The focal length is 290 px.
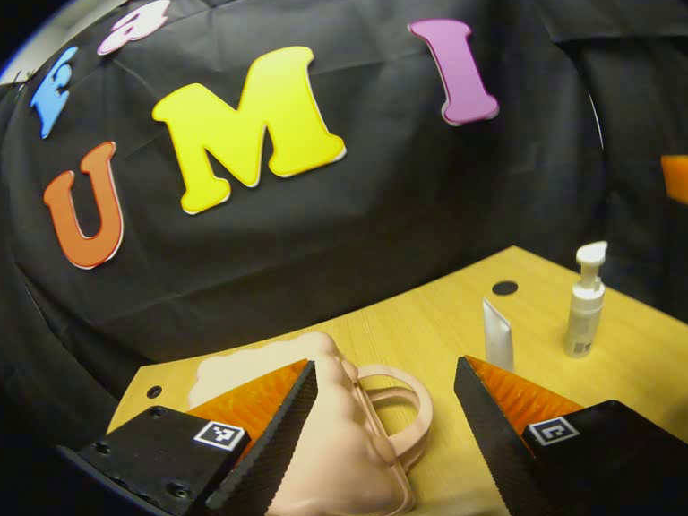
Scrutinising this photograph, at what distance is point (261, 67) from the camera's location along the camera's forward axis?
465 millimetres

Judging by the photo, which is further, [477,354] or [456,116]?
[456,116]

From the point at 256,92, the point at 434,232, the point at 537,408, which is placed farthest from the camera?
the point at 434,232

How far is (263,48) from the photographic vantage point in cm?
45.0

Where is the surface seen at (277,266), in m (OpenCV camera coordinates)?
(-0.144, 0.021, 0.603)

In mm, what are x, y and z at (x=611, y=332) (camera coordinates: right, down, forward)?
(390, 138, 274)

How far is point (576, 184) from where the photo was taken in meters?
0.569

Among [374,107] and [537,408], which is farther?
[374,107]

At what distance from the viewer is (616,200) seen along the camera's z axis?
1.578 ft

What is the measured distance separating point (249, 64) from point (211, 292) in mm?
575

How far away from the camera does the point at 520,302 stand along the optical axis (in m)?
0.446

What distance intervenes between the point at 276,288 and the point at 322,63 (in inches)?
22.21

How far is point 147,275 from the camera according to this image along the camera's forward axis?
57.6 cm

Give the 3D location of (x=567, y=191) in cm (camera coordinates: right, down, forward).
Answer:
(59.6, -20.3, 58.1)

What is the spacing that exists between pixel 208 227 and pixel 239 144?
0.205m

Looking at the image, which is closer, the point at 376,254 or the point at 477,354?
the point at 477,354

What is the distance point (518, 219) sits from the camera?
0.622 metres

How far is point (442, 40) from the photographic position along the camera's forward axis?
0.463 m

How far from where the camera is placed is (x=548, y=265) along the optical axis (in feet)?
1.664

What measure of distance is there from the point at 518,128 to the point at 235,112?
0.664 metres

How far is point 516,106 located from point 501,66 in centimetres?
12.9

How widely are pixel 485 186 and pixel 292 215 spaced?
44.5 centimetres

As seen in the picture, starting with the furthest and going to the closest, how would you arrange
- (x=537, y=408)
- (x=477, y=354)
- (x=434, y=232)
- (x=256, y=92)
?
(x=434, y=232), (x=256, y=92), (x=477, y=354), (x=537, y=408)
